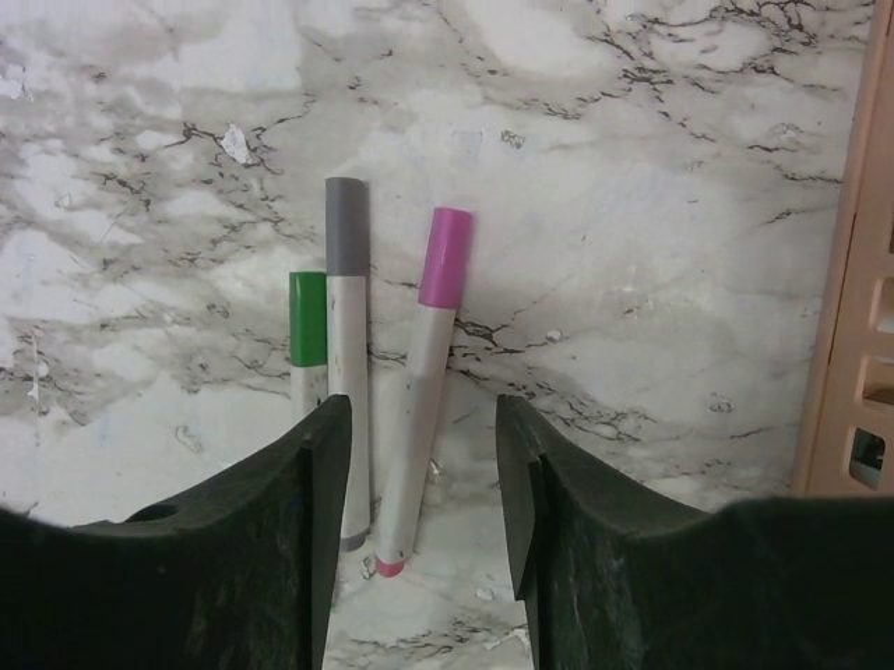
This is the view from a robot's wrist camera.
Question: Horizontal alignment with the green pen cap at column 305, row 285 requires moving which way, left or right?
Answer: left

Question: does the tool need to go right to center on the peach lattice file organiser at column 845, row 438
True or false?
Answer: True

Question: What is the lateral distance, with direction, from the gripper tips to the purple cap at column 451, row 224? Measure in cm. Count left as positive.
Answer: -0.8

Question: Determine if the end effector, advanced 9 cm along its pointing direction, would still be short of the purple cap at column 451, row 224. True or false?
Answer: False

